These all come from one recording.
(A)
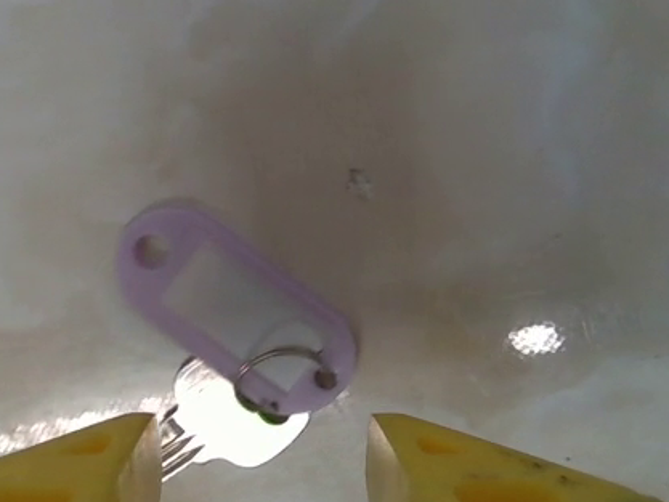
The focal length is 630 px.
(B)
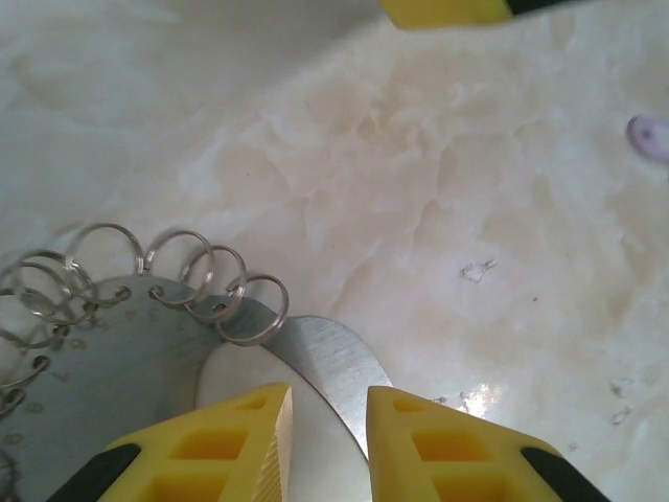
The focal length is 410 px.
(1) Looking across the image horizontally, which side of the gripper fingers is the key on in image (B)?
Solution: right
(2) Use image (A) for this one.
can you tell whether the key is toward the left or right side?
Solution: left
